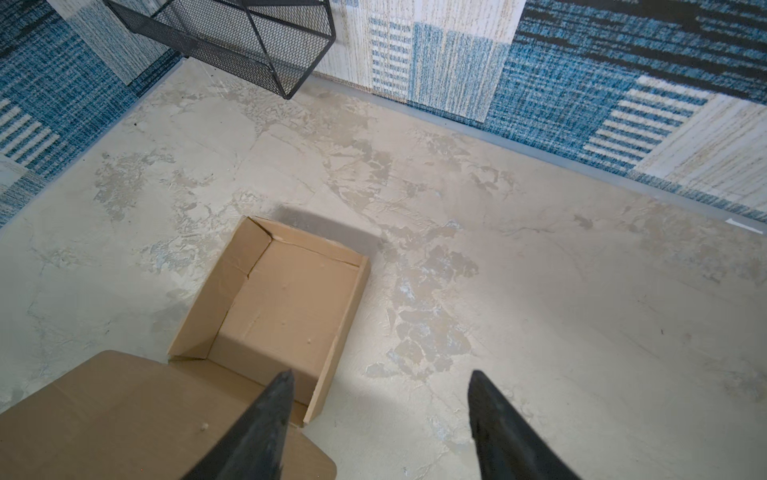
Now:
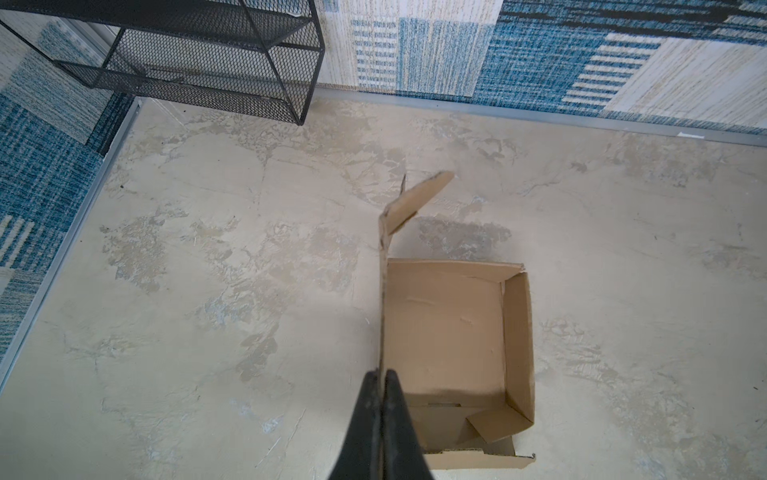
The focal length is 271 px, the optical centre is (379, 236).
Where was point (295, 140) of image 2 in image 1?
[294, 121]
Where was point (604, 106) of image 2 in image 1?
[634, 165]
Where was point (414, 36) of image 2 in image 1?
[427, 44]
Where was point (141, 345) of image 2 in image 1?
[85, 264]
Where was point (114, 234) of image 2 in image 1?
[111, 161]
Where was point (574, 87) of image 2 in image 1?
[598, 134]
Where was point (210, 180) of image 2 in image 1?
[206, 137]
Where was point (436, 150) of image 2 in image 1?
[425, 163]
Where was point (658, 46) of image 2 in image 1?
[704, 102]
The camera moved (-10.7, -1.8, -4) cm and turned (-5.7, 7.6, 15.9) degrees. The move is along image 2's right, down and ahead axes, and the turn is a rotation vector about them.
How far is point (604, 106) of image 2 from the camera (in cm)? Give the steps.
Same point in image 1: (634, 165)
Lens distortion: small
With the camera's turn undone = (634, 165) rotated by (5.7, -7.6, -15.9) degrees = (553, 85)
Disparity in x = 553 − 604 = -51 px
Pixels from centre = 553 − 379 = 174 px
Depth = (focal length × move right − pixels from centre × move ahead) ÷ disparity = (271 × (-10.7) − 174 × (-4)) ÷ (-51) = (-2899.7 − (-696)) ÷ (-51) = -2203.7 ÷ (-51) = 43.2 cm
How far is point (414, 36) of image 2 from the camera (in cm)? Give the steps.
Same point in image 1: (427, 44)
Lens distortion: small, but non-square pixels can throw off triangulation
Depth ≈ 39.1 cm
